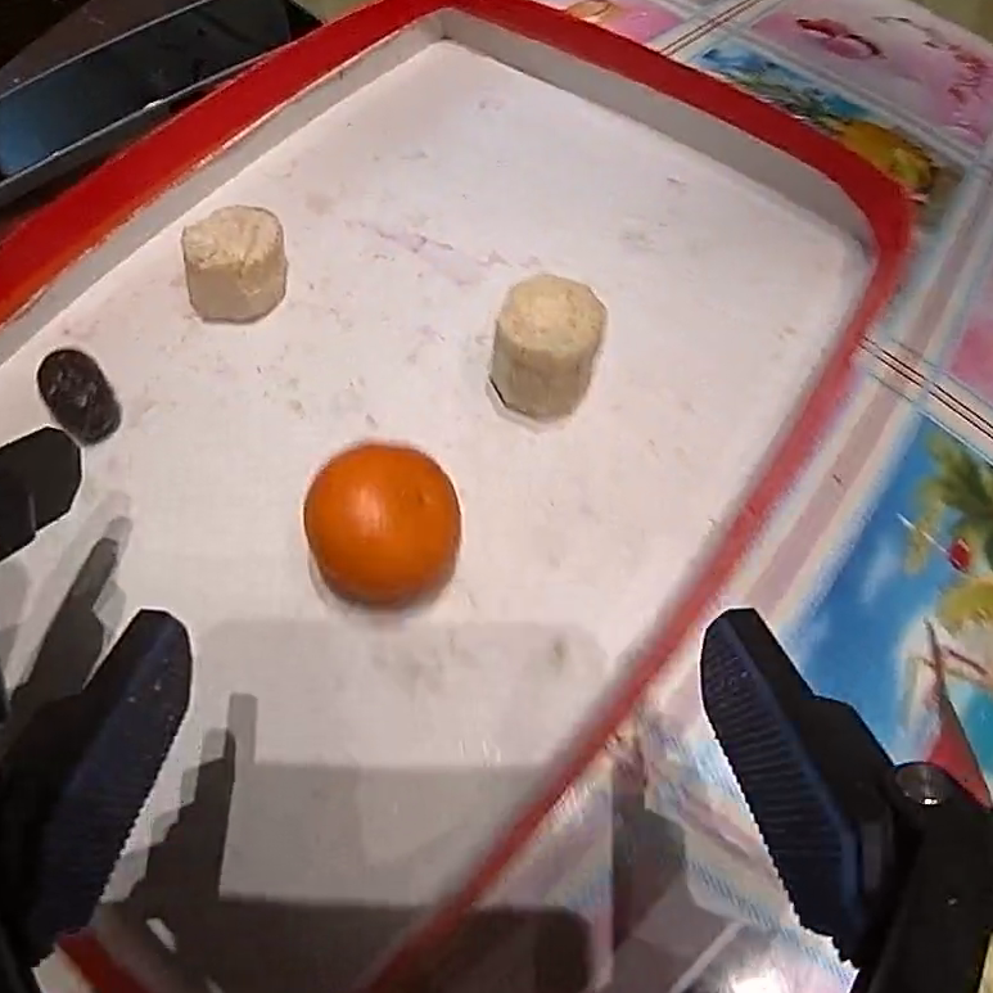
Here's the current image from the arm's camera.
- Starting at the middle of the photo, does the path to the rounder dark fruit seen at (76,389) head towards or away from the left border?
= towards
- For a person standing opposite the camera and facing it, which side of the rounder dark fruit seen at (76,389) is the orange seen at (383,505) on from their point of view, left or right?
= left
